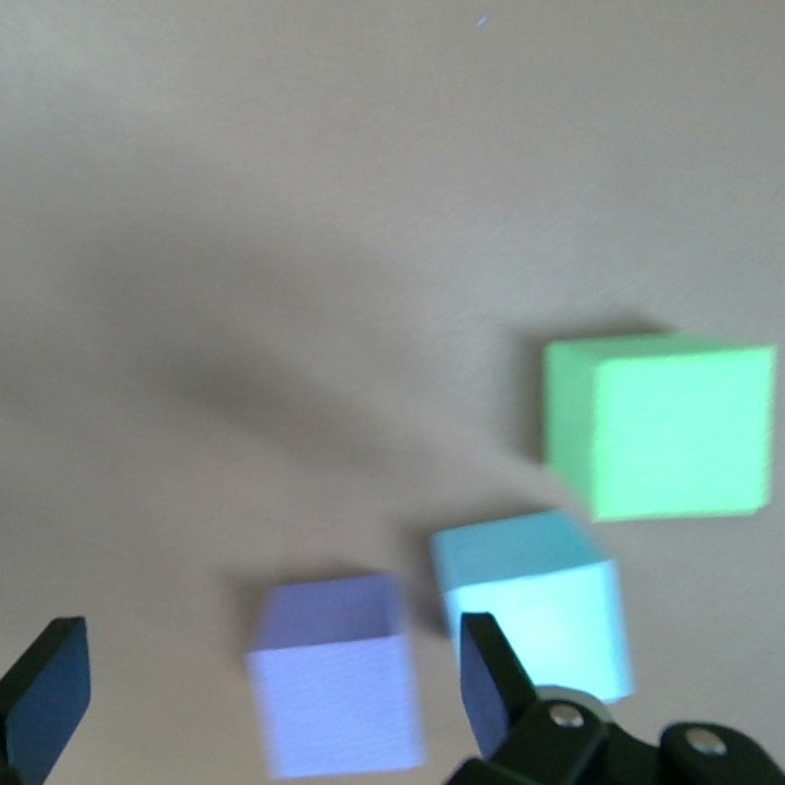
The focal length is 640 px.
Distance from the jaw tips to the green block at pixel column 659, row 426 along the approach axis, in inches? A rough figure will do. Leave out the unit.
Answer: 3
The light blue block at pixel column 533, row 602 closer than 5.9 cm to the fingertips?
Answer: No.
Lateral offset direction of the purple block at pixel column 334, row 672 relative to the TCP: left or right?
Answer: right
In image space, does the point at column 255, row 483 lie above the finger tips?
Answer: Yes.
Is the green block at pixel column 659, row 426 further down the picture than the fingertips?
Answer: No.
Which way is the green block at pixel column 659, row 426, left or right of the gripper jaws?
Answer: right
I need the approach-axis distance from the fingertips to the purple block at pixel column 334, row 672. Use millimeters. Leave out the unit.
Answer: 88
